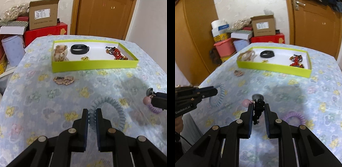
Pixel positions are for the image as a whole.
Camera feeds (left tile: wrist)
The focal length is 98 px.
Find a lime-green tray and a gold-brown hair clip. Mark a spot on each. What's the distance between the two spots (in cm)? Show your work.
Lime-green tray: at (94, 66), depth ≈ 26.9 cm
Gold-brown hair clip: at (64, 80), depth ≈ 22.7 cm
Difference in the image plane ≈ 8.3 cm
Depth difference = 26.9 − 22.7 = 4.2 cm
Straight-line distance = √(difference in the image plane² + depth difference²) = √(8.3² + 4.2²) = 9.3 cm
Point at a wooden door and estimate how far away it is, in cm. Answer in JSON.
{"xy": [104, 7], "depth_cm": 85.1}
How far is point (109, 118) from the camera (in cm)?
17.8
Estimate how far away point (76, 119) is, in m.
0.168
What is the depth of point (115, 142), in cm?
6.5
